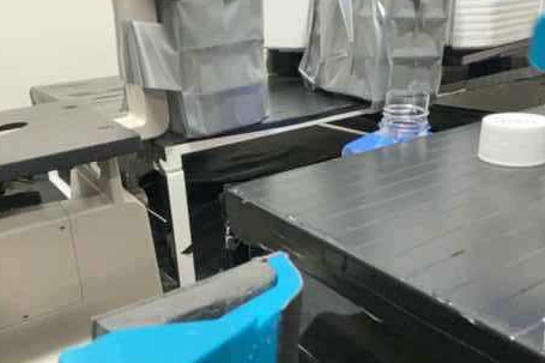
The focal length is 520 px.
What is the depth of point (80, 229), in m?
0.390
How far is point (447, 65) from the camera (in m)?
0.557
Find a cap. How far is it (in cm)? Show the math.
Position in the image: (515, 139)
Edges: (512, 167), (518, 113)
Apparent size = √((518 - 512)² + (167 - 113)²) = 54 px
Physical size ≈ 3.4 cm
Distance = focal length · physical size / apparent size = 520 · 3.4 / 54 = 32.7 cm
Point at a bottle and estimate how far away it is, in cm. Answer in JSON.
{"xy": [404, 114], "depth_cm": 40.6}
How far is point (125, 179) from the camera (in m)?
0.454
